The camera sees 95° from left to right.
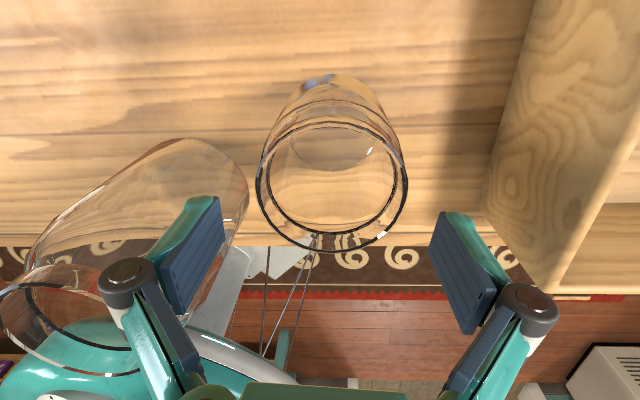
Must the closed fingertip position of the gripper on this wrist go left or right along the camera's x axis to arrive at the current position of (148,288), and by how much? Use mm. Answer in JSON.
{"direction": "left", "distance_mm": 53}

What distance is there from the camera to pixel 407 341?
1727 millimetres

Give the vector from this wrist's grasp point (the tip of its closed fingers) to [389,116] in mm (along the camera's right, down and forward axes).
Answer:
(55, -82, 112)

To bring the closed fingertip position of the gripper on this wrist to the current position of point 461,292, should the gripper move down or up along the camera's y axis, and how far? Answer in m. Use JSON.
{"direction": "down", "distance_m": 0.022}

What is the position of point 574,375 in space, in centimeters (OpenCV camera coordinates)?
(152.2, 104.9, 175.8)

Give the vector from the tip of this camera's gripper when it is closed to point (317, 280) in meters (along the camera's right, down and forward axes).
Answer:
(-0.016, 0.396, 1.351)

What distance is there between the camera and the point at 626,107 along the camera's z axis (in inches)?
5.46

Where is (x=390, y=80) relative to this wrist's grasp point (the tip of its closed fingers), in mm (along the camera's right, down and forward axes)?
(52, -106, 97)

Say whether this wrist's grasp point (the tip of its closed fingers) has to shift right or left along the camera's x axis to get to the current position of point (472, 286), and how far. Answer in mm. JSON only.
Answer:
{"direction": "right", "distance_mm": 48}

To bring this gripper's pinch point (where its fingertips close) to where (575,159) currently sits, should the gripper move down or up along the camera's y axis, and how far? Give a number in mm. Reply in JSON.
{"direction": "up", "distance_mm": 35}

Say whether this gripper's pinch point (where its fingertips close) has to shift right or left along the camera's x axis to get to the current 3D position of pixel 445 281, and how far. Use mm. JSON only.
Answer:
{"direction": "right", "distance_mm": 47}

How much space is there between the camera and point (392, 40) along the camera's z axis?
218 mm

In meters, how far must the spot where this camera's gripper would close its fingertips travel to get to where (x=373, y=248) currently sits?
1.266

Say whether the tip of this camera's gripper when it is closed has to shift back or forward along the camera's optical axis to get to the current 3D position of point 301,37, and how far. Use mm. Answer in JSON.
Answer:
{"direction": "forward", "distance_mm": 84}

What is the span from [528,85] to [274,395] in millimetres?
249

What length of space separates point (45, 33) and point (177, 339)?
284mm

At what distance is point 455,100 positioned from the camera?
0.783ft

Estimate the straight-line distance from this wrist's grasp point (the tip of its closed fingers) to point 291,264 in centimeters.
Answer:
112.5

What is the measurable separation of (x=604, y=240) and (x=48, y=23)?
17.99 inches

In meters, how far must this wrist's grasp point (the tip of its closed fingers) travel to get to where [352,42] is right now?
0.155
